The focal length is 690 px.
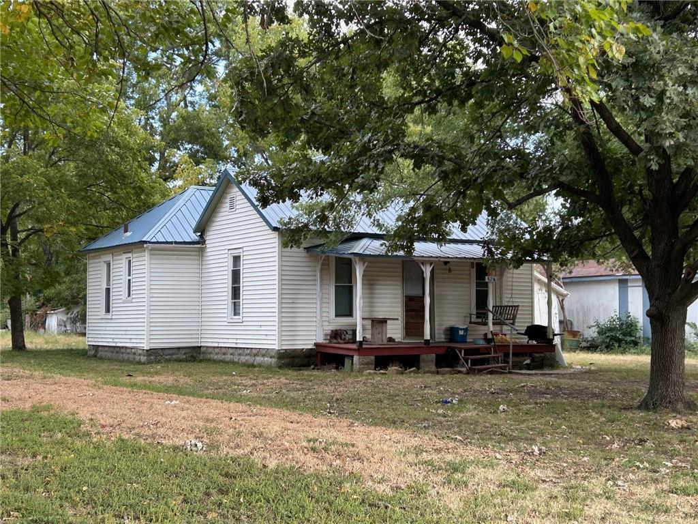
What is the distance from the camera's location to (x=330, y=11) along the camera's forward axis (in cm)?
912

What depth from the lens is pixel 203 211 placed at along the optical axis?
2006 cm

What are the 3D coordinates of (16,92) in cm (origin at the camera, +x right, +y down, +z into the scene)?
(-464, -236, 955)

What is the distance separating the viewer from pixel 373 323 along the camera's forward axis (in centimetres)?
1711

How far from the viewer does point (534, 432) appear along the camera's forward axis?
8.57 meters

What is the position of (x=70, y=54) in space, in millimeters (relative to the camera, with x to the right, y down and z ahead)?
(-3484, -2597, 8578)

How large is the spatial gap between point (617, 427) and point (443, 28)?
615cm

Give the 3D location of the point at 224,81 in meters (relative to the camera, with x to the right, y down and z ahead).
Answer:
(-1.63, -2.36, 8.96)

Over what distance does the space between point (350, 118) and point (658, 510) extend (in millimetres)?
7290

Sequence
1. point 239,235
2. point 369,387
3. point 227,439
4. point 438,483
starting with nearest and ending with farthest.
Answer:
point 438,483
point 227,439
point 369,387
point 239,235

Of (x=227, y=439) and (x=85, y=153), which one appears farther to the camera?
(x=85, y=153)

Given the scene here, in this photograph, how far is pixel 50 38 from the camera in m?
10.1

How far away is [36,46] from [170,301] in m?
11.2

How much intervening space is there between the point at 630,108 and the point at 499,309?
11.2 m

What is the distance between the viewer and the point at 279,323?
17344mm

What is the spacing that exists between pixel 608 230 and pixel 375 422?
21.9 ft

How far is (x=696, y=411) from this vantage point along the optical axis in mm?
10180

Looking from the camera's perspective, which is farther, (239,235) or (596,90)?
(239,235)

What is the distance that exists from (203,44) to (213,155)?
30.5m

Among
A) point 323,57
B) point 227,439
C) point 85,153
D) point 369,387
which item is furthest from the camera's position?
point 85,153

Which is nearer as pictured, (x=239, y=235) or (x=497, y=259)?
(x=497, y=259)

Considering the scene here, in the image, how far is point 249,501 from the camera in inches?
205

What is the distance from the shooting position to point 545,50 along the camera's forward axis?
589 cm
